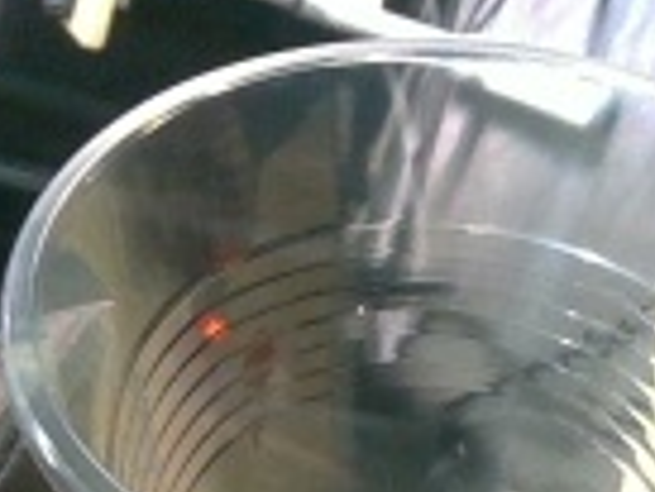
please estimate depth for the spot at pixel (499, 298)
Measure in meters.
0.130 meters.
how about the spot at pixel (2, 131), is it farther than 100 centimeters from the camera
Yes.
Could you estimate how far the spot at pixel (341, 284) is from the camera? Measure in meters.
0.128 meters.
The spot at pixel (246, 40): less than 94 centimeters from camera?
No.
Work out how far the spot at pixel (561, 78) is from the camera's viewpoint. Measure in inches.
4.2 inches.
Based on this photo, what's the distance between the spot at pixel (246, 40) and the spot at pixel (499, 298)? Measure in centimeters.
193.1 centimeters.
